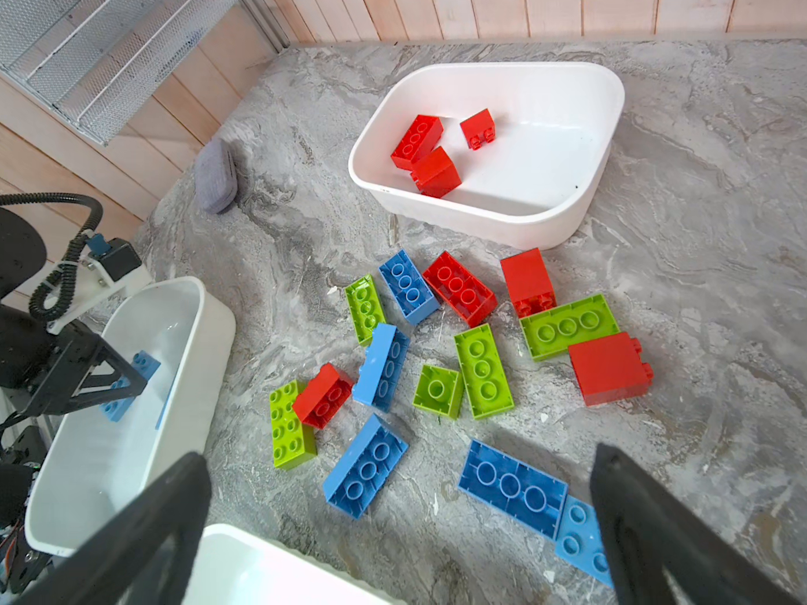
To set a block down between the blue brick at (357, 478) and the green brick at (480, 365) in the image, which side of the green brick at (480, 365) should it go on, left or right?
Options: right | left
left
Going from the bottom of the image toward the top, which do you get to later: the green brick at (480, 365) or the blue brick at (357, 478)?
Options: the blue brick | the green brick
the green brick
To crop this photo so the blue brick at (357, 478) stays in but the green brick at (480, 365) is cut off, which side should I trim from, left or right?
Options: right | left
right
